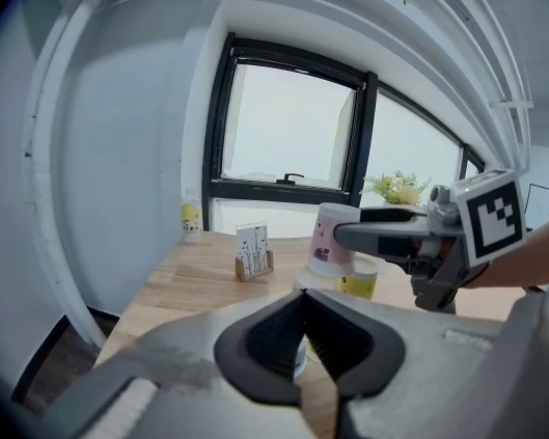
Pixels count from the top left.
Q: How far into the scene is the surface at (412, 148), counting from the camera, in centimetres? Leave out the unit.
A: 91.2
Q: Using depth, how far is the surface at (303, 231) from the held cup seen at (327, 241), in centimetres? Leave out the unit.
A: 88.8
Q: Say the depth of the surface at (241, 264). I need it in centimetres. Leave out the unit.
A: 39.7
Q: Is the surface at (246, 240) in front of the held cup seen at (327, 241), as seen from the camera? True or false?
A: False.
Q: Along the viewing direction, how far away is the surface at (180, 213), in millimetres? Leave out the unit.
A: 572
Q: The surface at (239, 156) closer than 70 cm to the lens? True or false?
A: False.
